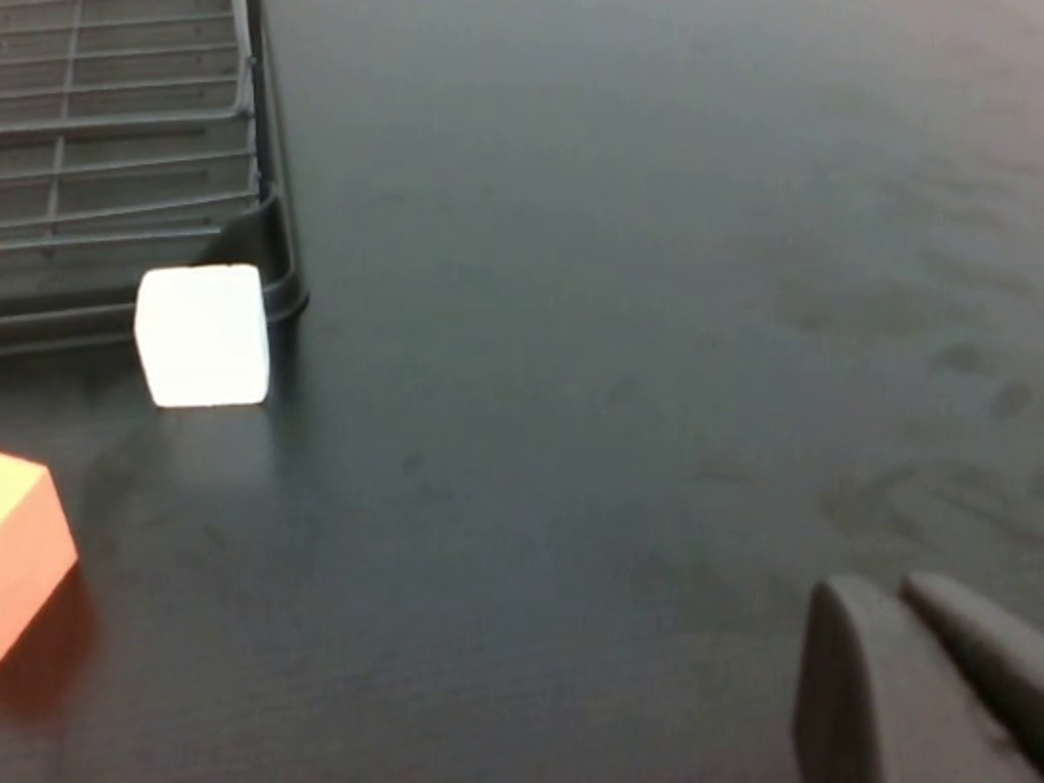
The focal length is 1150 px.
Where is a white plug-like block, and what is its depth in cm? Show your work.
Location: (201, 319)
Edges: (198, 268), (205, 405)
Apparent size = sqrt((205 - 198)^2 + (405 - 268)^2) = 137 px
Physical size: about 4.5 cm
Distance from the camera = focal length * physical size / apparent size = 1150 * 4.5 / 137 = 37.8 cm
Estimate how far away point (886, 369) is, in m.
0.391
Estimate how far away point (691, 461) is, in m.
0.358
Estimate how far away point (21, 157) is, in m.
0.480
